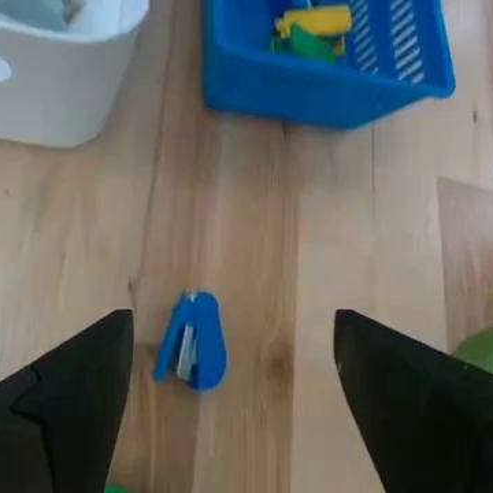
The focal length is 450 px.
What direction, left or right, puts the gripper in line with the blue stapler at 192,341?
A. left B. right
A. left
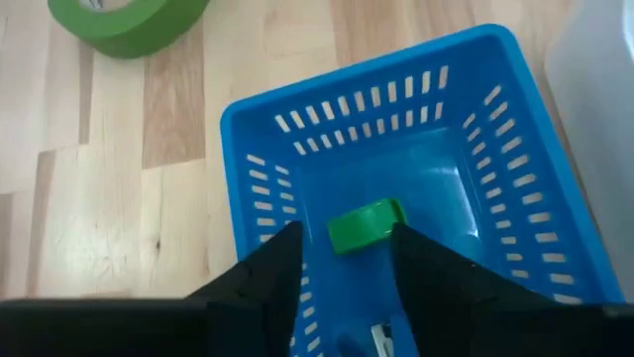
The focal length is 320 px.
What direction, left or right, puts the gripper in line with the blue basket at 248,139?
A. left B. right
A. left
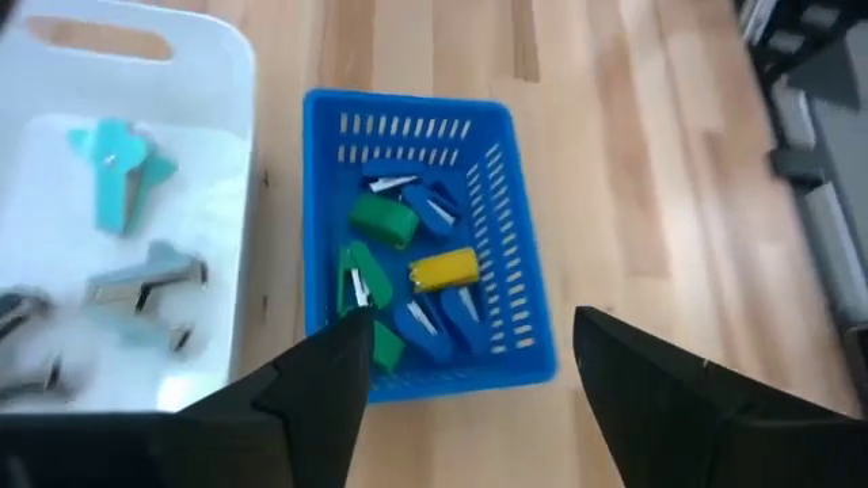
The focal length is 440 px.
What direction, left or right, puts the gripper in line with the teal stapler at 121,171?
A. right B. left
B. left
